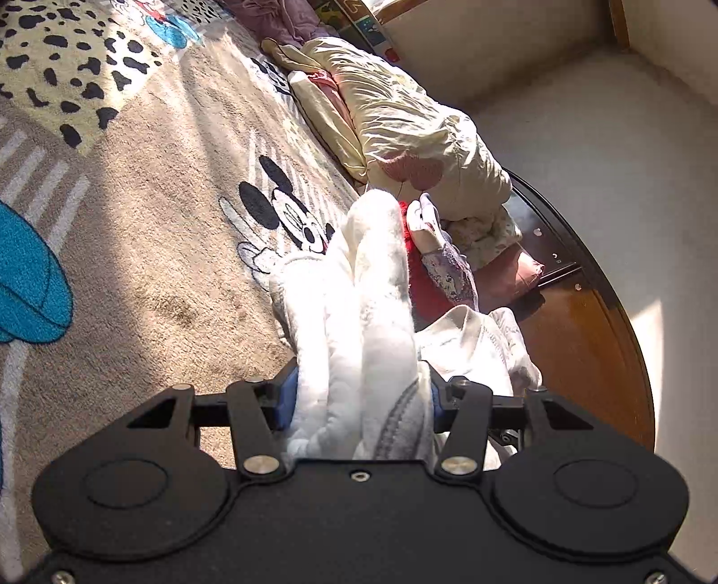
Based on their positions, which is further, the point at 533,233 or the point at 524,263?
the point at 533,233

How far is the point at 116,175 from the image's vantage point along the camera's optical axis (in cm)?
19.7

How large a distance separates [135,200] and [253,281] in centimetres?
13.1

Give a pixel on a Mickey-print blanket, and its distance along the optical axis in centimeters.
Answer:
(134,252), 19.2 centimeters

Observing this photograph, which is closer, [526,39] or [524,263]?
[524,263]

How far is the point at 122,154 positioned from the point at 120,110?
0.202 feet

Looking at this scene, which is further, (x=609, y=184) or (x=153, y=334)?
(x=609, y=184)

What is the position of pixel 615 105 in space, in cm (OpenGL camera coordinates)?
(131.1, 94.5, -114.2)

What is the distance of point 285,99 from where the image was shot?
71.4 centimetres

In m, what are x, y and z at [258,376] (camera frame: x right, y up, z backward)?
(-0.079, -0.067, -0.244)

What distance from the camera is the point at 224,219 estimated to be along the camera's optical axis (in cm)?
30.4

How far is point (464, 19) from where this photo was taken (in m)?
1.234

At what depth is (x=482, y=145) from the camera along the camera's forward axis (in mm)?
926

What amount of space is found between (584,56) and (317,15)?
5.335ft

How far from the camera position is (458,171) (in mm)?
845

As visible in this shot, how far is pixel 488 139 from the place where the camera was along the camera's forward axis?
1.535m

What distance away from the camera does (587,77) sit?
1.286 m

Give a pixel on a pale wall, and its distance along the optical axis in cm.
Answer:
[583, 148], 119.7 cm

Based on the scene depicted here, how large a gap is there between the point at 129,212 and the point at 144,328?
0.301ft
